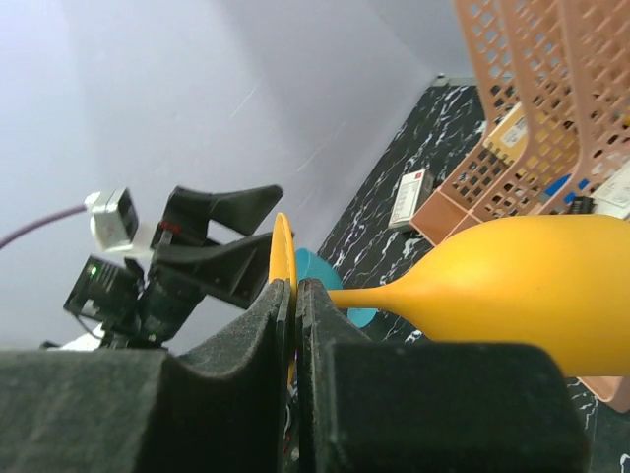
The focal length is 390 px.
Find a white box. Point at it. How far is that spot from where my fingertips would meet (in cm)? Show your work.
Where the fingertips would meet: at (294, 283), depth ≈ 14.9 cm
White box: at (414, 189), depth ≈ 70.1 cm
Ahead = object depth - fingertip depth = 70.1 - 14.9 = 55.2 cm
Right of the fingertips ≈ 18.7 cm
Down from the fingertips ≈ -10.8 cm
Straight-line distance = √(ahead² + right² + down²) = √(55.2² + 18.7² + (-10.8)²) = 59.3 cm
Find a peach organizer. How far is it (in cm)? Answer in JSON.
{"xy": [547, 56], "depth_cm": 43.0}
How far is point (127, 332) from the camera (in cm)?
41.2
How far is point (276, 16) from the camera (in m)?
0.758
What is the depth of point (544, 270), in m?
0.147
